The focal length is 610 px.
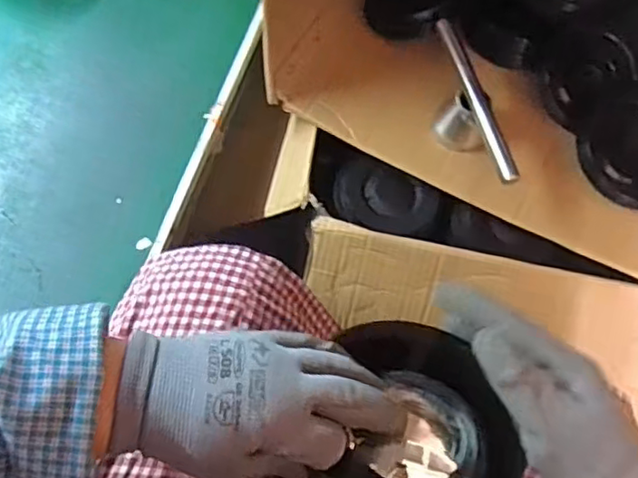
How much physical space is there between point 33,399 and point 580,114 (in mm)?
629

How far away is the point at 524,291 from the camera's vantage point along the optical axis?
0.660 metres

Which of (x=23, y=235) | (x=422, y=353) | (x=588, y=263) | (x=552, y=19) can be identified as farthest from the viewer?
(x=552, y=19)

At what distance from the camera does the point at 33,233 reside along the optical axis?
1.951 ft

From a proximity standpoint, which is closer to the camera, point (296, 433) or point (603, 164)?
point (296, 433)

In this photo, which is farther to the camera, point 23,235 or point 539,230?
point 539,230

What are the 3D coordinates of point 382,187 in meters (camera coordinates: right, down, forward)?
(0.071, -0.058, 0.710)

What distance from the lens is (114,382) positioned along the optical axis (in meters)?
0.294

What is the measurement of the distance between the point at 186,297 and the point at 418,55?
446mm

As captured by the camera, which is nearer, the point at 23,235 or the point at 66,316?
the point at 66,316

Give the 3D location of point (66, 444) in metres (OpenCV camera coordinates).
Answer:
(-0.118, 0.096, 0.273)

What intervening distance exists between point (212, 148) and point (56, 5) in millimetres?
265

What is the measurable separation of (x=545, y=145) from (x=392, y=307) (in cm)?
24.4

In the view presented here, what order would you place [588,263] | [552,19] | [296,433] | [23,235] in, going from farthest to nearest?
[552,19] > [588,263] > [23,235] > [296,433]

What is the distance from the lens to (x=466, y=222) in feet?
2.295

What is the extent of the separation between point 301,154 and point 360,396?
0.417 metres

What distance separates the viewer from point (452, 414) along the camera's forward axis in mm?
389

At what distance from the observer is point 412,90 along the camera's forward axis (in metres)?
0.745

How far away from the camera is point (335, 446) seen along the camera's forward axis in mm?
317

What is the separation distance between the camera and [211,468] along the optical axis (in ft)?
0.997

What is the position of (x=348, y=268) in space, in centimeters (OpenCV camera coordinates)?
(3.0, 3.2, 67.3)

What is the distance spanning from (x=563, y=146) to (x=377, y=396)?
0.468 m

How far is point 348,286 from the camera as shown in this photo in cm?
67.9
